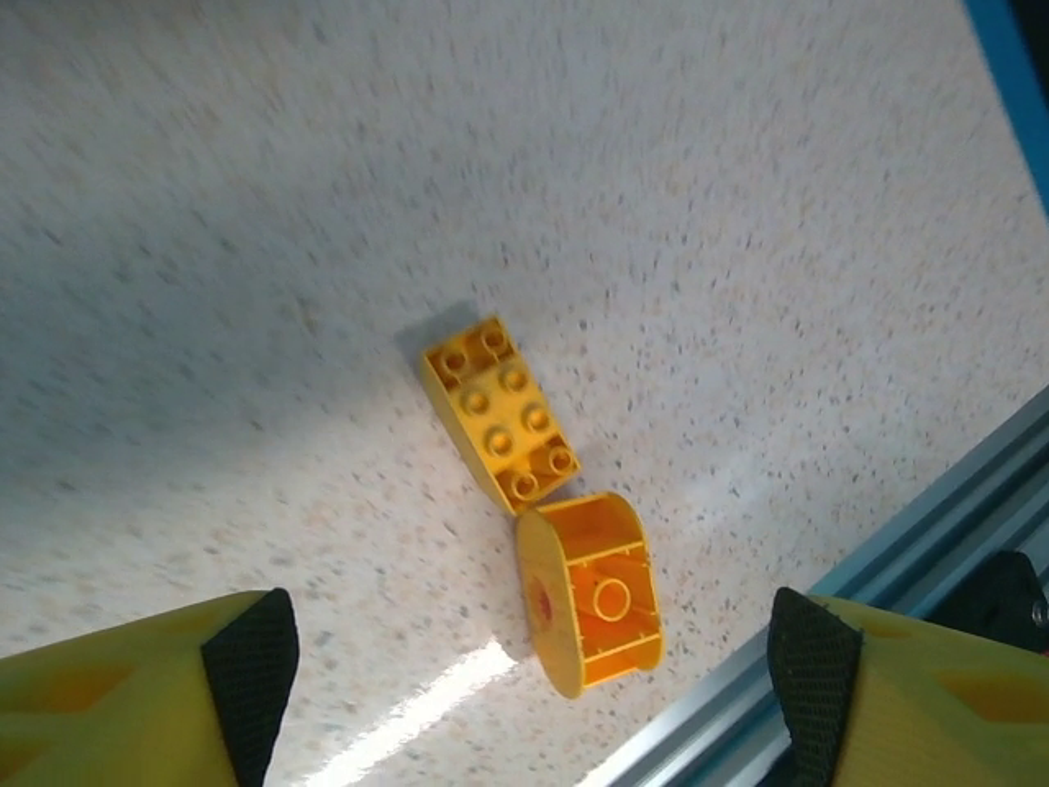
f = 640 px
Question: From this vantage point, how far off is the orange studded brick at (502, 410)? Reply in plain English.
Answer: Seen from the camera, the orange studded brick at (502, 410) lies at a depth of 21.8 centimeters.

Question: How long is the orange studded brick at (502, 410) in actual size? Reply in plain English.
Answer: At its longest, the orange studded brick at (502, 410) measures roughly 6.3 centimeters.

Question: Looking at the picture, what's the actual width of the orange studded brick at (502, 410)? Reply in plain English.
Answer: The real-world width of the orange studded brick at (502, 410) is close to 3.5 centimeters.

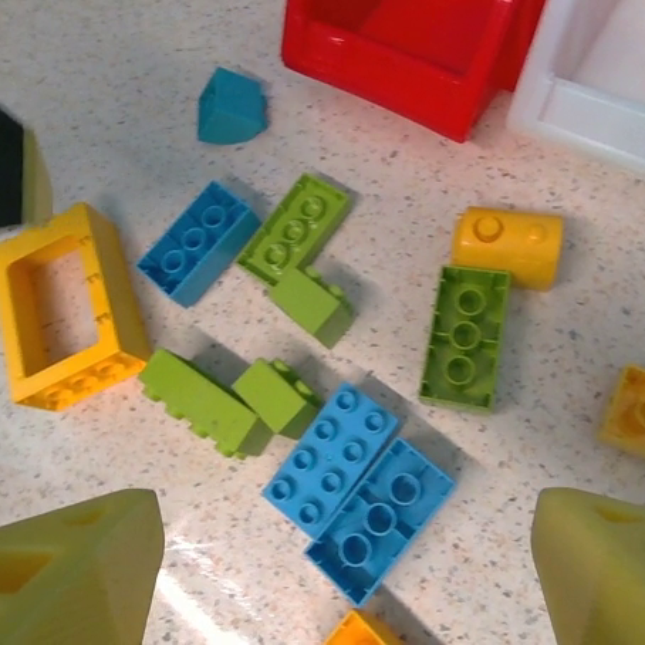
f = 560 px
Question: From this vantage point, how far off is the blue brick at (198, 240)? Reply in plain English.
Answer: Seen from the camera, the blue brick at (198, 240) lies at a depth of 30.5 centimeters.

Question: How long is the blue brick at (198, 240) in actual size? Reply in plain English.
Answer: At its longest, the blue brick at (198, 240) measures roughly 6.5 centimeters.

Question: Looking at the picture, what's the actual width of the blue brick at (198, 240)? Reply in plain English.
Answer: The real-world width of the blue brick at (198, 240) is close to 3.8 centimeters.

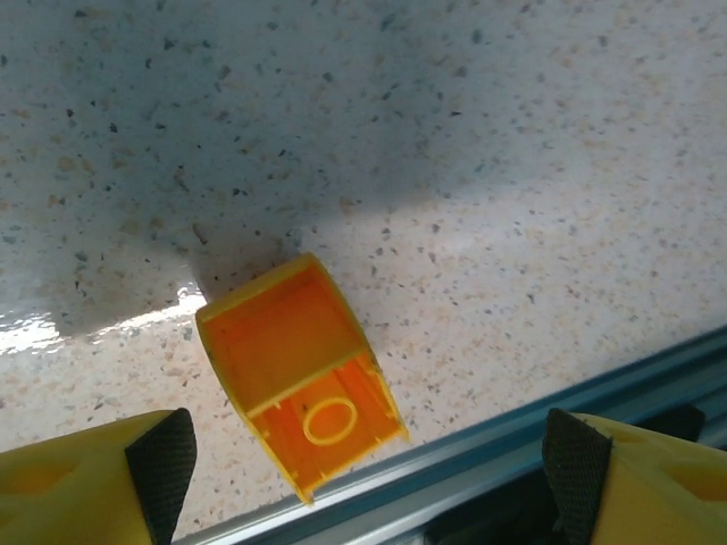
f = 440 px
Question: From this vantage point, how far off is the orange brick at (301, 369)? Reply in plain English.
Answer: Seen from the camera, the orange brick at (301, 369) lies at a depth of 9.4 centimeters.

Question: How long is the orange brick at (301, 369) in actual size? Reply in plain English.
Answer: At its longest, the orange brick at (301, 369) measures roughly 5.1 centimeters.

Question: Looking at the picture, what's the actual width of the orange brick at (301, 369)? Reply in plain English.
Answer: The real-world width of the orange brick at (301, 369) is close to 3.0 centimeters.

